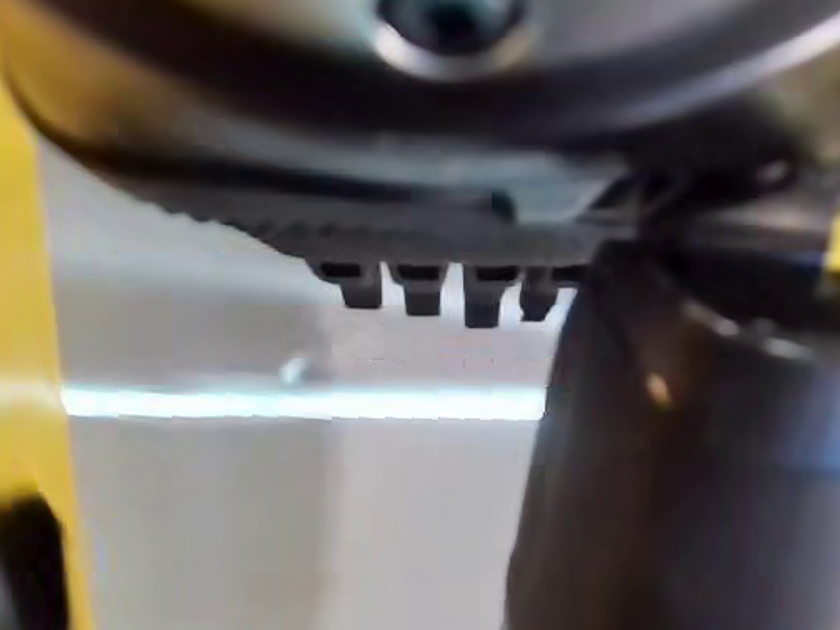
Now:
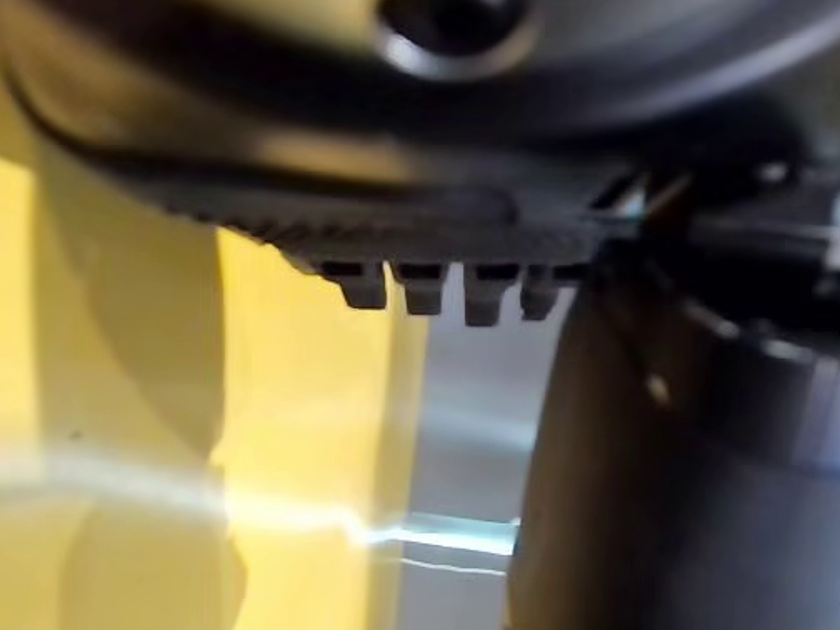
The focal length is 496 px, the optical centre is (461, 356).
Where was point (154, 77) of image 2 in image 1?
on the gripper
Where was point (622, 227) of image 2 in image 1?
on the gripper
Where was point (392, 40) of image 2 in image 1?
moved
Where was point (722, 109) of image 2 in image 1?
on the gripper
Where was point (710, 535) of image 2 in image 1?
on the gripper
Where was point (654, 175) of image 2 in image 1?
on the gripper
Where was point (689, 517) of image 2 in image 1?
on the gripper
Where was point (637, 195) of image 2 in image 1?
on the gripper
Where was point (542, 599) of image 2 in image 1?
on the gripper
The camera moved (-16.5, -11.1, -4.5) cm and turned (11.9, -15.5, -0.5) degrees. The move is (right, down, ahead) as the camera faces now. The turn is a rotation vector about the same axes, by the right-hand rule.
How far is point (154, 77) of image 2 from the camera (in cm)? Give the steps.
Same point in image 1: it moves with the camera, so can't triangulate
Depth by eye: about 4.4 cm
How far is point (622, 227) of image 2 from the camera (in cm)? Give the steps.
Same point in image 1: it moves with the camera, so can't triangulate
Depth by eye: about 6.1 cm
